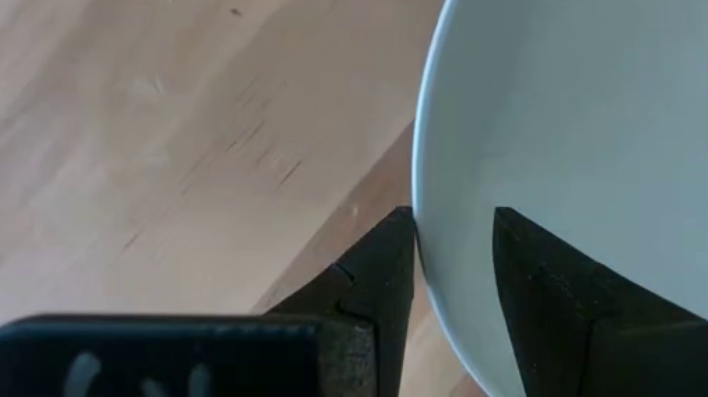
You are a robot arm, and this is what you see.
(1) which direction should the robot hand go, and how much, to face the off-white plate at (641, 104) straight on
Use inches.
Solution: right by 2.1, then up by 0.9
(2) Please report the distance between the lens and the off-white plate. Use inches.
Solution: 5.1
